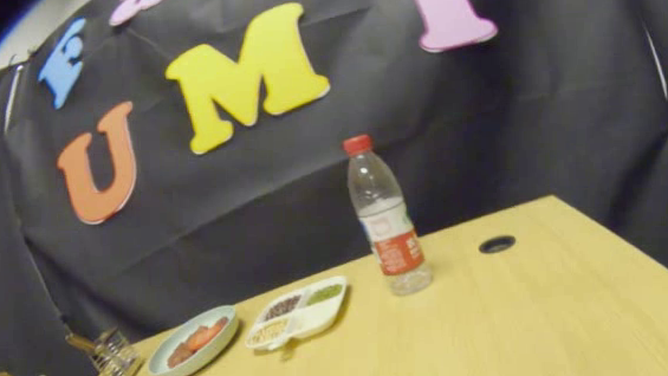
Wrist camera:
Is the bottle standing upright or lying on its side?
Standing upright
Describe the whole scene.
A light wood-coloured table stands in front of a black backdrop decorated with large colourful letters. On the table are a clear plastic bottle, a white divided dish holding small dry foods, and a pale bowl with reddish items in it. A small rack or holder is partly visible at the lower left.
Between point column 497, row 257 and point column 189, row 313, which is nearer the lens? Format: JSON
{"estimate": "point column 497, row 257"}
Give the depth of point column 370, row 198 relative to the camera. Measure in millimetres. Format: JSON
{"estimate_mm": 469}
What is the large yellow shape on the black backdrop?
It is a letter M.
What's the depth to the pale green plate near column 193, row 342, in millimetres? Format: JSON
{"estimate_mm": 610}
If I'm looking through this camera, how far away is the table near column 600, row 356, in millimetres? Format: JSON
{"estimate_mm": 198}
